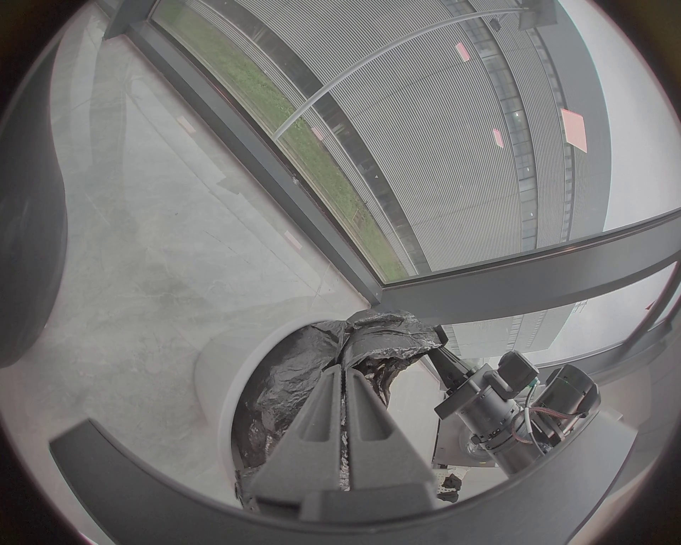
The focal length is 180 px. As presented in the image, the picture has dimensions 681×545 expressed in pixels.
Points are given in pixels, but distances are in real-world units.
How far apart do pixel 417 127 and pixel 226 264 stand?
482 millimetres

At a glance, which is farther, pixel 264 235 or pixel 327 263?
pixel 327 263

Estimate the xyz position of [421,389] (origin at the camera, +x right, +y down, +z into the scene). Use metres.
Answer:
(0.562, 0.790, 1.074)

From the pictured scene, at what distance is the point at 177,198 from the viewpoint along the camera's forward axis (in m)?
0.259

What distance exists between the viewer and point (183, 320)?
25.0cm

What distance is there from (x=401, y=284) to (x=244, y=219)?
22.58 inches

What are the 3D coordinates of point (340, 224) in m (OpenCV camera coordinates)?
(0.002, -0.153, 0.552)

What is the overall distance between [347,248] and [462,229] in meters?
0.348

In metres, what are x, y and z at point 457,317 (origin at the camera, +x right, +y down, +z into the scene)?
(0.363, 0.135, 0.500)

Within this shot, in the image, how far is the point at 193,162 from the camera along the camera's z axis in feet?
0.923

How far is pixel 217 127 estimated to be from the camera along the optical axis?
0.302m

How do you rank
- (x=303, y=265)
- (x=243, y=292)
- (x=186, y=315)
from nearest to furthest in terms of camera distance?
(x=186, y=315) < (x=243, y=292) < (x=303, y=265)

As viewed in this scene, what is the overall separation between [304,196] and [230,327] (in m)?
0.364

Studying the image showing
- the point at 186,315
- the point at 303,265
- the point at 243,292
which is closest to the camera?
the point at 186,315

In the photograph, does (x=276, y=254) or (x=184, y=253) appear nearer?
(x=184, y=253)

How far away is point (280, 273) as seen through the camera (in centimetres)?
42.6

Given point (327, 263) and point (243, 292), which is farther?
point (327, 263)

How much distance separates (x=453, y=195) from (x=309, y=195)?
0.377m

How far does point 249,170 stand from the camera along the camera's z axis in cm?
38.1

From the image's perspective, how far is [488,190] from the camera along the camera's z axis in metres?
0.348

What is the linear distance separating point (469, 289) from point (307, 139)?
2.072 feet

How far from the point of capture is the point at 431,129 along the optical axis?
296 mm

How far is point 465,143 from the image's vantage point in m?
0.294
